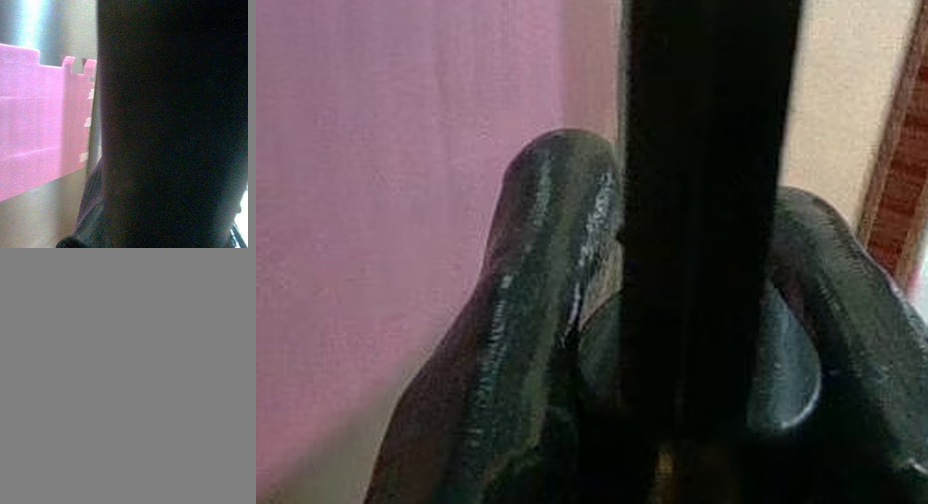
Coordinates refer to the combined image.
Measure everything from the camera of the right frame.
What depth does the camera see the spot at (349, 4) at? 15.9 in.
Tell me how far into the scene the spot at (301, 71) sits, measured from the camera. 15.2 in.
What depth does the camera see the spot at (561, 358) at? 2.5 in.
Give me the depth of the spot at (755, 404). 2.4 in.
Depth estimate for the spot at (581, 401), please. 2.6 in.
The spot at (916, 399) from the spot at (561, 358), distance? 1.1 in.
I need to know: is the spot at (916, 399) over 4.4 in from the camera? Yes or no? No.
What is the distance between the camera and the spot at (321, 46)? 15.5 in.
